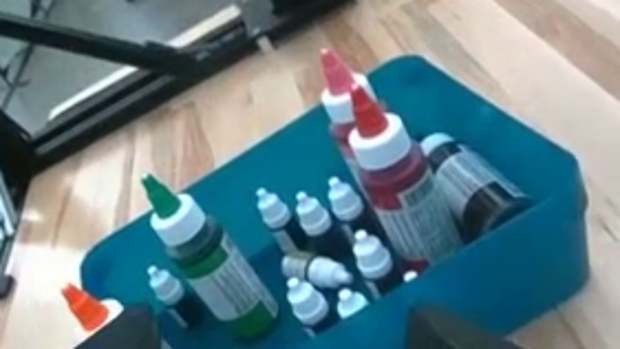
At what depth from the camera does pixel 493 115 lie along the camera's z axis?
390 millimetres

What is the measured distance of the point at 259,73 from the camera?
721 mm

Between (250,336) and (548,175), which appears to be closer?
(548,175)

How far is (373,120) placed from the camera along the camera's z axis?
35.4 centimetres

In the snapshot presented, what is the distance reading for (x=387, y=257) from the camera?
384mm

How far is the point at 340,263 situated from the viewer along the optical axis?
0.43 m

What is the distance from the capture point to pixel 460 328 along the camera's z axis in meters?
0.10

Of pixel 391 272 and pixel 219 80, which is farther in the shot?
pixel 219 80

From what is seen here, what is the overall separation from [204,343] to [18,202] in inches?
16.00

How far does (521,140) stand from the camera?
1.205 feet

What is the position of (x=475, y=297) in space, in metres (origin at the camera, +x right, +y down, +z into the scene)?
(0.072, 0.054, 0.326)

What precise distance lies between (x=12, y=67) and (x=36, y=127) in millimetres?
3911

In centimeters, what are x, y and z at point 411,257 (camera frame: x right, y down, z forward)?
(5.2, 4.4, 38.4)

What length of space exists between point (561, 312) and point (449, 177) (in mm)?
94

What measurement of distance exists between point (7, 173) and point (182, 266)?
47.1 centimetres

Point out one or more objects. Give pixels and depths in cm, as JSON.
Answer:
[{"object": "tray", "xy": [477, 257], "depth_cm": 31.4}]

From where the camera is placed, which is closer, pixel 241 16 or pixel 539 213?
pixel 539 213

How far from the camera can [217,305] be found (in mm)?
400
